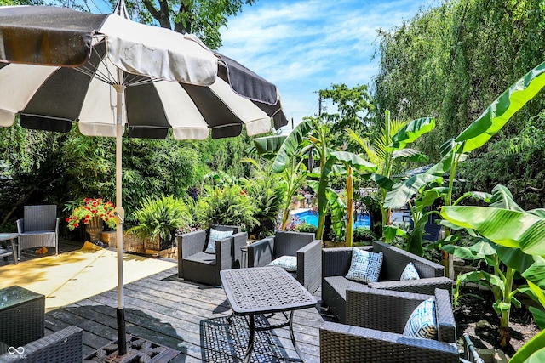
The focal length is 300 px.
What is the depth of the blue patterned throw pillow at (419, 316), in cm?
200.8
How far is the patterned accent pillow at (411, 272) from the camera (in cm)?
292.2
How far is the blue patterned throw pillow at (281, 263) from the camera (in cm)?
406.2
